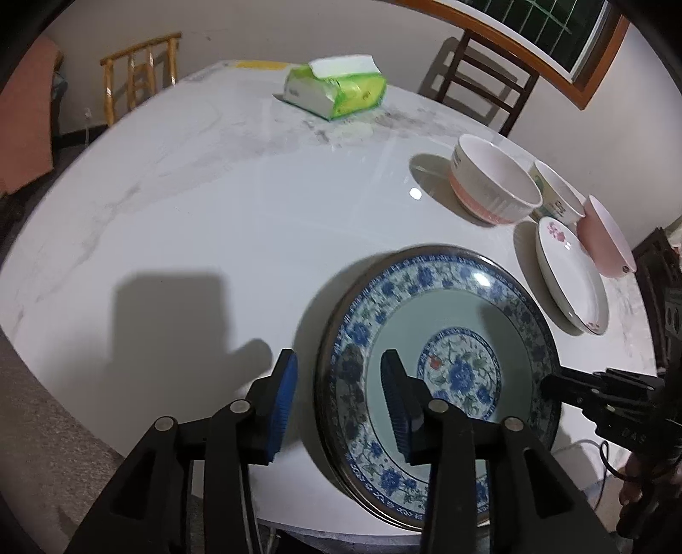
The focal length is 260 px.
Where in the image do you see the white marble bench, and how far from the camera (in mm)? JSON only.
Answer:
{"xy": [192, 212], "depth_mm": 191}

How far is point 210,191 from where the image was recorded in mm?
205

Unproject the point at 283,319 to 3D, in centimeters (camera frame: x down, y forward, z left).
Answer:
(1.9, 16.5, 3.6)

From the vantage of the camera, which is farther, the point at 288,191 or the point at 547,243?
the point at 547,243

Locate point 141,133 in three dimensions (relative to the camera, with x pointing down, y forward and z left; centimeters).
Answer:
(-21.9, 23.9, 27.8)

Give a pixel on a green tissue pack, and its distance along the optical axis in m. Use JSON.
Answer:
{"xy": [336, 87], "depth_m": 0.262}

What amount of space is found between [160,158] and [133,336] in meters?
0.206

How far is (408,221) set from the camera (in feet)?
0.756

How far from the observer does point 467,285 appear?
7.43 inches

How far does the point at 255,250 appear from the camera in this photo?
0.185 meters

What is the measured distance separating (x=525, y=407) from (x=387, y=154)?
299mm

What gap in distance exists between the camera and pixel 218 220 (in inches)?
7.54

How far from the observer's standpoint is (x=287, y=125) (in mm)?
277

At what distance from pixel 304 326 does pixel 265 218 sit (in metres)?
0.095

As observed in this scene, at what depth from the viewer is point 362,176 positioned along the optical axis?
0.249 metres

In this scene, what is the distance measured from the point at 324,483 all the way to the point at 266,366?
0.080 metres

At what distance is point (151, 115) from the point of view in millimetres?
265

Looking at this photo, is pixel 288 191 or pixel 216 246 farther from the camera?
pixel 288 191

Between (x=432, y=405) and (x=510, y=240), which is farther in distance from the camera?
(x=510, y=240)
